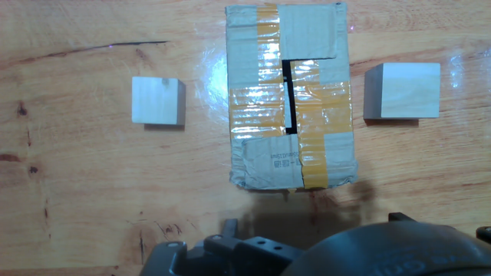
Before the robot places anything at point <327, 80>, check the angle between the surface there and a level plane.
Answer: Roughly 1°
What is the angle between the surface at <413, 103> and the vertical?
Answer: Roughly 86°
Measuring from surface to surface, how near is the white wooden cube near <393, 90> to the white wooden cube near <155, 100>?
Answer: Roughly 8.3 inches
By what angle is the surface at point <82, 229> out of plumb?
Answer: Roughly 90°
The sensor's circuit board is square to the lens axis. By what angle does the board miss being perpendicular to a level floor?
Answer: Roughly 88°
